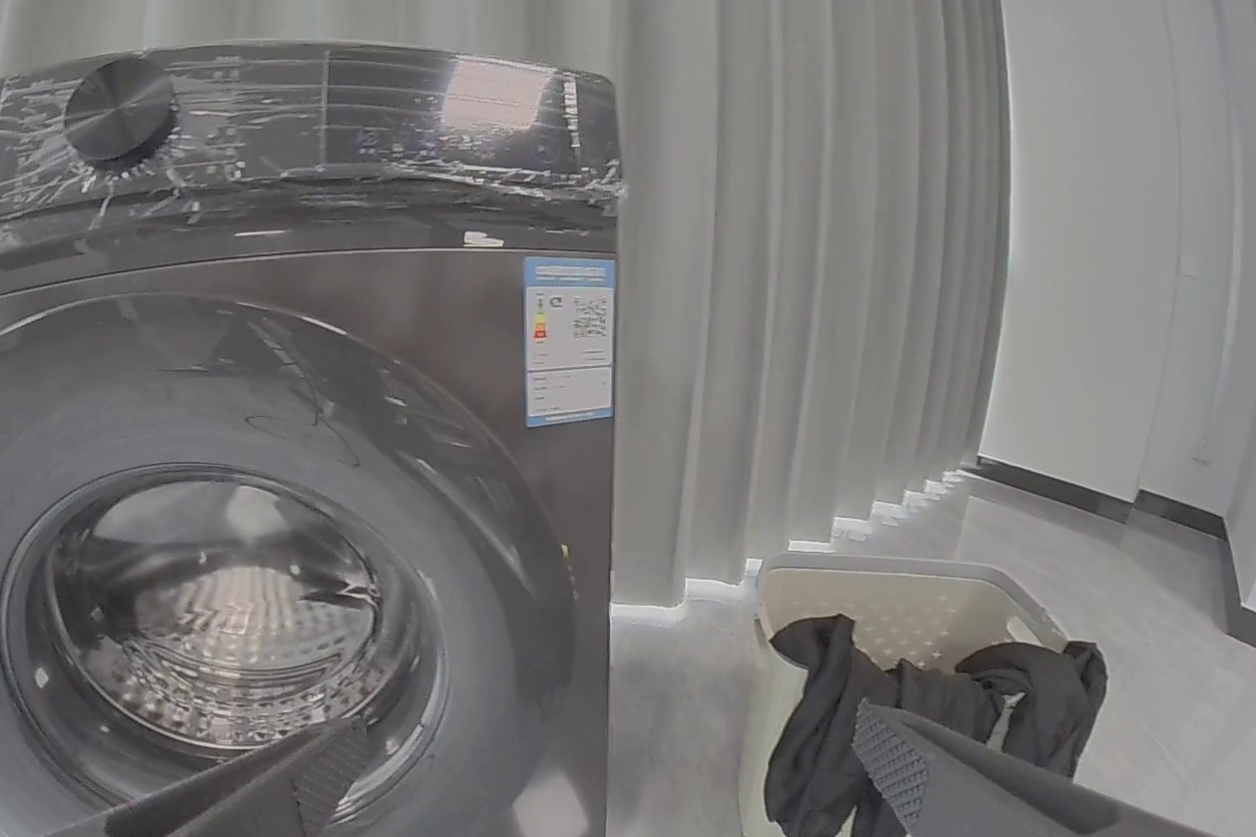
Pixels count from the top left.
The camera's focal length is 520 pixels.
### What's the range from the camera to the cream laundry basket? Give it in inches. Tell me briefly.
26.4 inches, roughly.

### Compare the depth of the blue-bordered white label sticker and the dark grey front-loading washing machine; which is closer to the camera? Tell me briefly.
Looks like the dark grey front-loading washing machine.

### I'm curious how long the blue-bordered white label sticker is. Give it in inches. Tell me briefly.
That's around 4.3 inches.

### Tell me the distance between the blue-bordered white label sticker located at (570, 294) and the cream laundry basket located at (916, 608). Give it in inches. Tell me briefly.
It comes to 26.5 inches.

